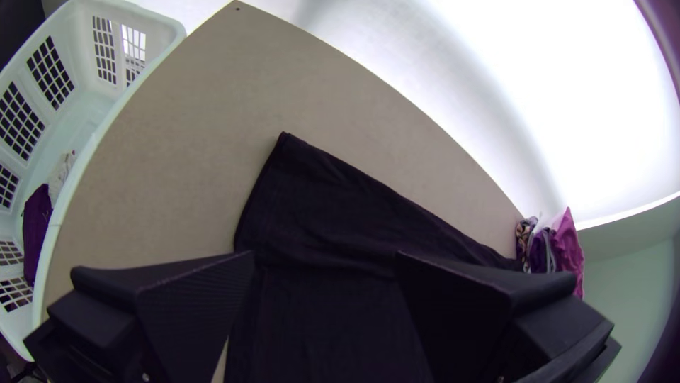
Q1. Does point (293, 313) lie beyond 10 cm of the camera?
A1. yes

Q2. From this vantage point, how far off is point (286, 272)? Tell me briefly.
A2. Estimated at 25.5 cm.

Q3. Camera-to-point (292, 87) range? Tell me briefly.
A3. Its depth is about 31.7 cm.

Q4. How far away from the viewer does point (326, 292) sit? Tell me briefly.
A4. 27.0 cm.

